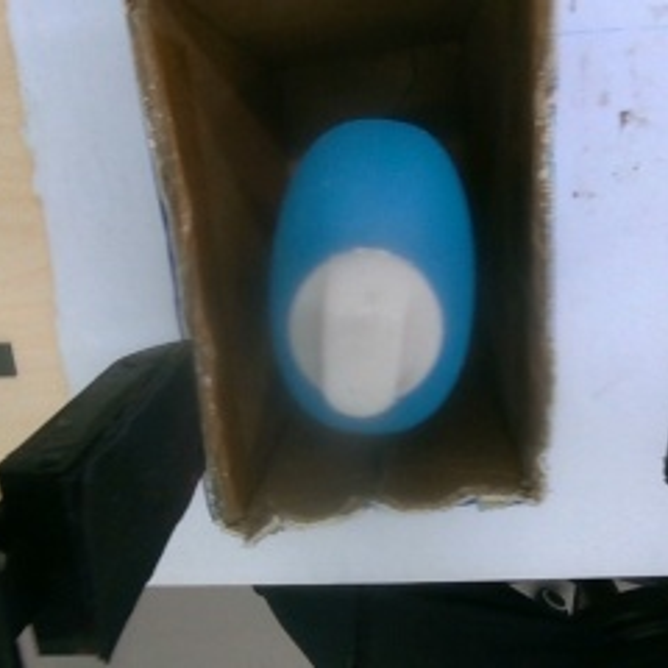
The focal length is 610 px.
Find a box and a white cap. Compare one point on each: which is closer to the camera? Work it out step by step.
Box: at (260, 70), depth ≈ 25.8 cm
White cap: at (366, 313), depth ≈ 12.2 cm
Comparison: 12.2 < 25.8
Closer to the camera: white cap
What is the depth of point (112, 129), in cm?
31.3
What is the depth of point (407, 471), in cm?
18.4
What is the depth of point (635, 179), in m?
0.303
